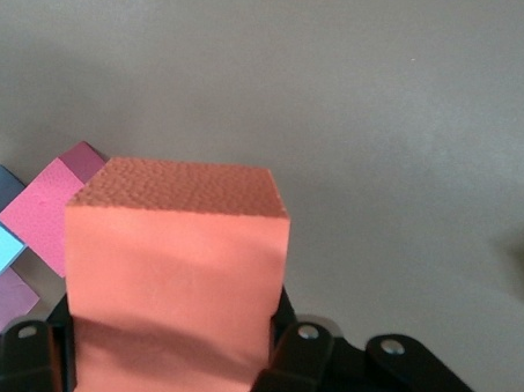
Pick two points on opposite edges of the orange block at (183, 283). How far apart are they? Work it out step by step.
Actual size ≈ 5.7 cm
Endpoints: (67, 283), (281, 283)
Size in pixels = 281 - 67 = 214 px
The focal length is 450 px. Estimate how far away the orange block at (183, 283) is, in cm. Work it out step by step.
Distance = focal length · actual size / size in pixels = 450 · 5.7 / 214 = 12.0 cm
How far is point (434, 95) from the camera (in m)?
0.331
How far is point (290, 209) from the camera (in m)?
0.350
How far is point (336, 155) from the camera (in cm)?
34.1
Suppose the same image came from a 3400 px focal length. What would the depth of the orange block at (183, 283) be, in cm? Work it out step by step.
Distance = focal length · actual size / size in pixels = 3400 · 5.7 / 214 = 90.6 cm
